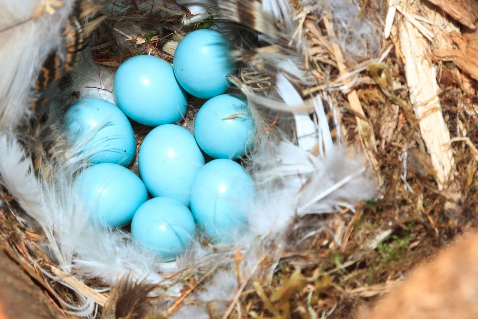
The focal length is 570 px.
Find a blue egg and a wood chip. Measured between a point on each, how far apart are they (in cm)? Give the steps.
Blue egg: pixel (169, 162), depth ≈ 14.3 cm
Wood chip: pixel (422, 84), depth ≈ 12.5 cm
Gap in the image plane ≈ 5.9 cm
Depth gap = 14.3 − 12.5 = 1.8 cm
Distance = √(gap in the image plane² + depth gap²) = √(5.9² + 1.8²) = 6.2 cm
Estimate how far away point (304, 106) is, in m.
0.123
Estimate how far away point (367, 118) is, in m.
0.123
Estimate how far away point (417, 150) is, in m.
0.121
